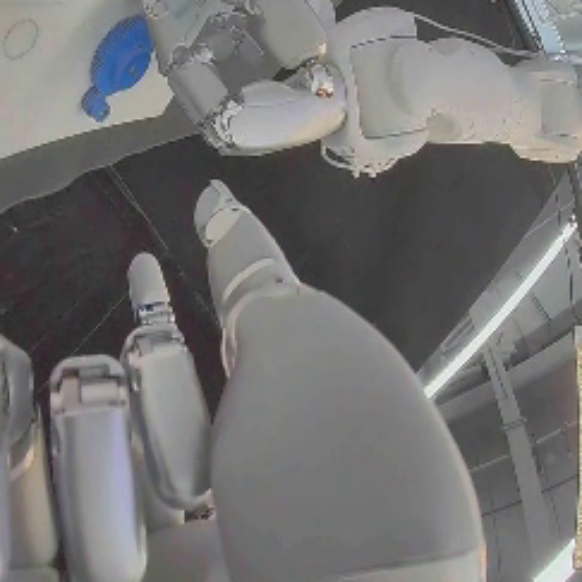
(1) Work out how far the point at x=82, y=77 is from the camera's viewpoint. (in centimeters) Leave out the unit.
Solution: 21.0
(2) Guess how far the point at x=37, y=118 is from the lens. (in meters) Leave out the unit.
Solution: 0.194
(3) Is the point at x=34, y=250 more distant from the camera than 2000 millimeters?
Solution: nope
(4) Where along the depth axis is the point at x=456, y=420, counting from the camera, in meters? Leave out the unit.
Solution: 2.577
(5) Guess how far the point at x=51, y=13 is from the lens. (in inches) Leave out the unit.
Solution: 5.4
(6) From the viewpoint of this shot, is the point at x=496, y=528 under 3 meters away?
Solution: yep
